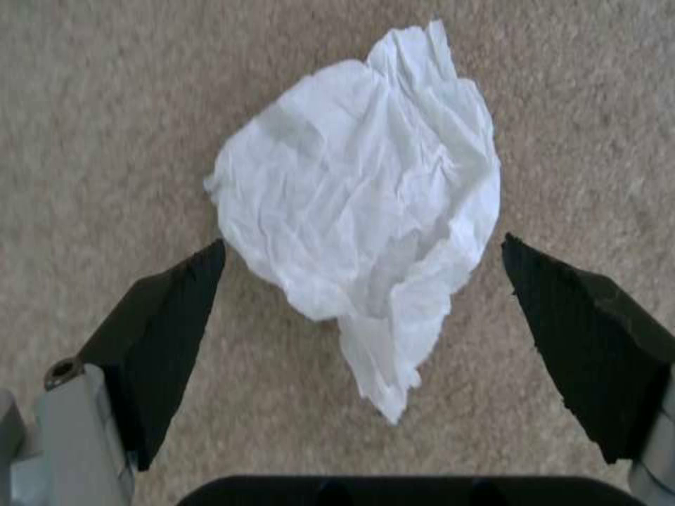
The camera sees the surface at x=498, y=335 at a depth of 15.6 centimeters.
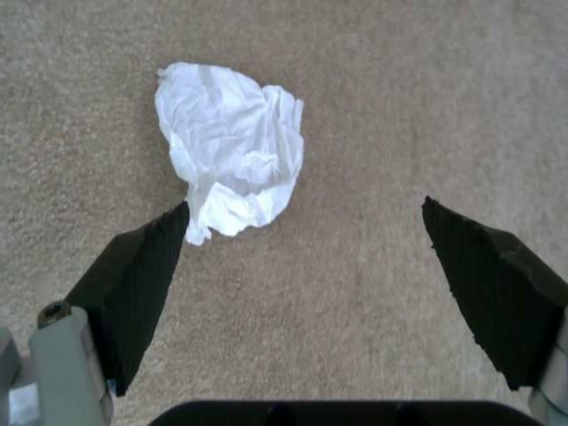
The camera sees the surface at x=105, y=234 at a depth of 16.9 centimeters.
